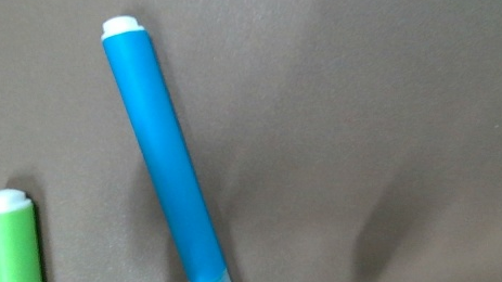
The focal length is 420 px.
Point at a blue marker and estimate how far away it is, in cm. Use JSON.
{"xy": [127, 43], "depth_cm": 13.5}
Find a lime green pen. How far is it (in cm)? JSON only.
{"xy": [9, 209], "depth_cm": 14.6}
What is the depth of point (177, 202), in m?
0.148
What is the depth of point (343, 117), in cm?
15.7
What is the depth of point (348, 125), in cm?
15.8
